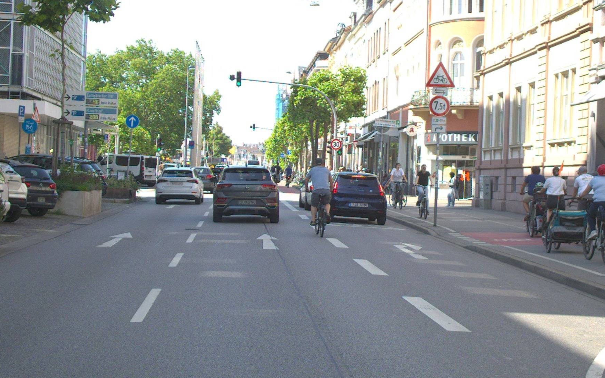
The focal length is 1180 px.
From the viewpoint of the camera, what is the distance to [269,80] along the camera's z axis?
65960 mm

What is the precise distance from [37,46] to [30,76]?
2871 millimetres

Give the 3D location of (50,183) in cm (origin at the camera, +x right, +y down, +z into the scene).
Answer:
(-653, -15, 3062)

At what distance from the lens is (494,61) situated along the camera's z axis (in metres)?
50.7

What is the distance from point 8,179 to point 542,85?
2378 centimetres

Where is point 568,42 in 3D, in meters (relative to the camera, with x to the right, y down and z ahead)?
(8.77, -4.79, 38.82)

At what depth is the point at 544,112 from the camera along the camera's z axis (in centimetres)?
4274

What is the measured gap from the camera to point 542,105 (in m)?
42.8

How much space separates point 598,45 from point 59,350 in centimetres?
2810

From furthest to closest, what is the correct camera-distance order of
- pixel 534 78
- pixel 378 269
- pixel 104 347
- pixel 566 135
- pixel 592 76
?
1. pixel 534 78
2. pixel 566 135
3. pixel 592 76
4. pixel 378 269
5. pixel 104 347

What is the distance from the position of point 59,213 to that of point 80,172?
1.89 metres

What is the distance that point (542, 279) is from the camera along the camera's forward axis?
18780 millimetres

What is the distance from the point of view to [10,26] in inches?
2705

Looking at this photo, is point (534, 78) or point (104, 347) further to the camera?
point (534, 78)

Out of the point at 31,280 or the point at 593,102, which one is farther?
the point at 593,102

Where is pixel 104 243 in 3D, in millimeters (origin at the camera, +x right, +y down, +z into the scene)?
(-3711, 1026, 22153)

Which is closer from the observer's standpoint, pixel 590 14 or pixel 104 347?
pixel 104 347

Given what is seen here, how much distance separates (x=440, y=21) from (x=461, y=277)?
49341 mm

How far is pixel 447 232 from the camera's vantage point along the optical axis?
101 ft

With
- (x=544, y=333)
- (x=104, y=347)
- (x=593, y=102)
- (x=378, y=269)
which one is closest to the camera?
(x=104, y=347)

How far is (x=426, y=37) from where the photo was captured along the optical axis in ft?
234

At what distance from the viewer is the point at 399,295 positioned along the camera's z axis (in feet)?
48.1

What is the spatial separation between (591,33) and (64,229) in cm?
1798
